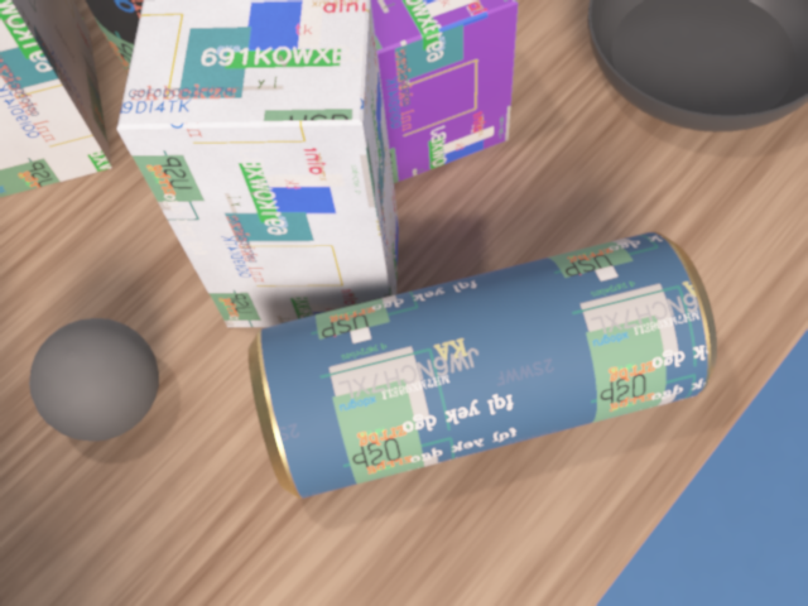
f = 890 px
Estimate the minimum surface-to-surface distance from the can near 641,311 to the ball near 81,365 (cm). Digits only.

3.4

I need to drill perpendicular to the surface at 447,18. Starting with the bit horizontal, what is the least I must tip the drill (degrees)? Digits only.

88

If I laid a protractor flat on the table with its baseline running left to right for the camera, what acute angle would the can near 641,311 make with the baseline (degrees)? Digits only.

14

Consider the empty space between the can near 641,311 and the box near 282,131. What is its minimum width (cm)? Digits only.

0.5

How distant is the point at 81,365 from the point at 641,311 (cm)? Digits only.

16.7

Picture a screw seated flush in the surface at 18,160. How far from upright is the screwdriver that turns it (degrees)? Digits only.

90

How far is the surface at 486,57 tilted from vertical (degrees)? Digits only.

0

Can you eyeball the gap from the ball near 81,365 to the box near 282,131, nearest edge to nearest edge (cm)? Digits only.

2.5

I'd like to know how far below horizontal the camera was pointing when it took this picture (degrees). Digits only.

63

